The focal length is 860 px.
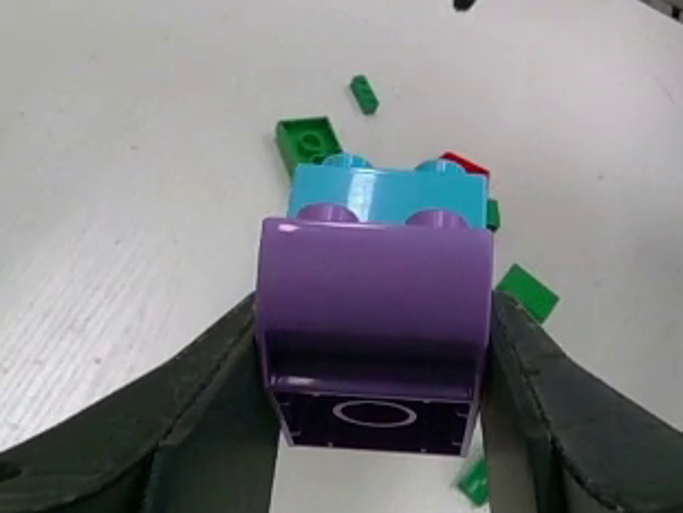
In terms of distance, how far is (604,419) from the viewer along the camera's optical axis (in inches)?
3.42

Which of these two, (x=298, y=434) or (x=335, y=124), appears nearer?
(x=298, y=434)

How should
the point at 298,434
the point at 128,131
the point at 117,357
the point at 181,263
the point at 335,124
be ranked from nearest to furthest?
the point at 298,434 < the point at 117,357 < the point at 181,263 < the point at 128,131 < the point at 335,124

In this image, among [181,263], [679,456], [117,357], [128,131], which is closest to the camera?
[679,456]

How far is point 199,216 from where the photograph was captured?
1.513ft

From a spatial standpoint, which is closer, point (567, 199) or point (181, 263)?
point (181, 263)

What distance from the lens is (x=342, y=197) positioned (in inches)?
5.31

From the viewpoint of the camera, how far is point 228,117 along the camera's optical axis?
0.502m

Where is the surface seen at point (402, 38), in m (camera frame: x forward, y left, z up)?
(0.585, -0.042, 0.150)

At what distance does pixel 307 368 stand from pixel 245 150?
15.02 inches

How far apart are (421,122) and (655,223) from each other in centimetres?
17.2

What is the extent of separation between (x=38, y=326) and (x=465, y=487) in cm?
21.4

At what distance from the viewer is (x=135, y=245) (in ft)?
1.448

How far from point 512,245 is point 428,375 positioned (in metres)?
0.406

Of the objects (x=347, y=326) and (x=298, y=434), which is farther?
(x=298, y=434)

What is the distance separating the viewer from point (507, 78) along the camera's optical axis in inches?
23.51

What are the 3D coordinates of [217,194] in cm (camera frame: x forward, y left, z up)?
(47.1, 6.6, 3.4)

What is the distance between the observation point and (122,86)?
1.611 feet

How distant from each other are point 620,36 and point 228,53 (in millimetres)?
327

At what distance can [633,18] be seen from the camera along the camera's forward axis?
0.686 m

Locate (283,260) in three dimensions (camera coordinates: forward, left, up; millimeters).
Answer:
(116, 8, 0)

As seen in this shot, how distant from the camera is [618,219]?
1.825ft

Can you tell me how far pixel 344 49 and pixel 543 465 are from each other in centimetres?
50.9
